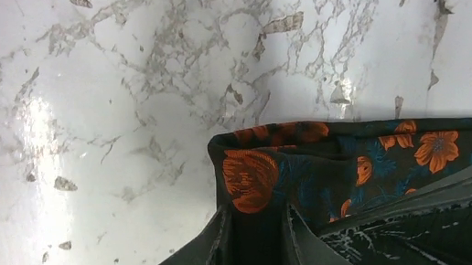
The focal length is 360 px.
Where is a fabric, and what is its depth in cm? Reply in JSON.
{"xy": [416, 157], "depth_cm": 24.7}
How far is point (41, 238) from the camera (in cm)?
18.4
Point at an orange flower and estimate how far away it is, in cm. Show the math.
Pixel: (438, 149)
Endpoints: (435, 131), (437, 171)
Size in pixels = √((437 − 435)² + (171 − 131)²) = 40 px
Actual size ≈ 2.8 cm
Distance from the camera = focal length × actual size / size in pixels = 360 × 2.8 / 40 = 25.2 cm
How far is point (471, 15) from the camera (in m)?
0.256
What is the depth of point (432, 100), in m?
0.260
